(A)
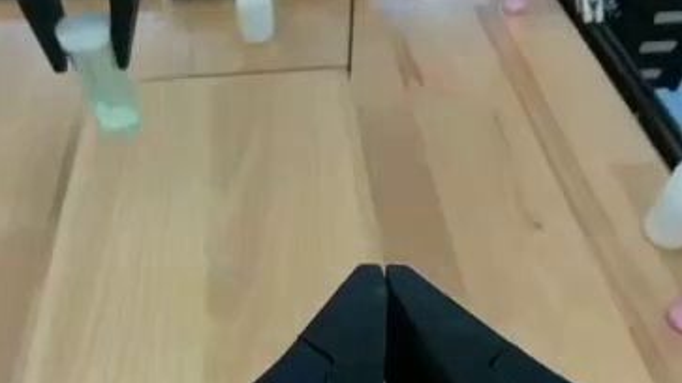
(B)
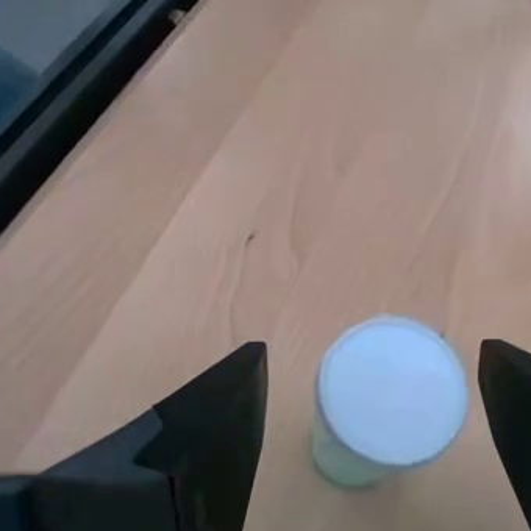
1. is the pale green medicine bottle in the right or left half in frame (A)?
left
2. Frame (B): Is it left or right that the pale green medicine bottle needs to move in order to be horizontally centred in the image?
left
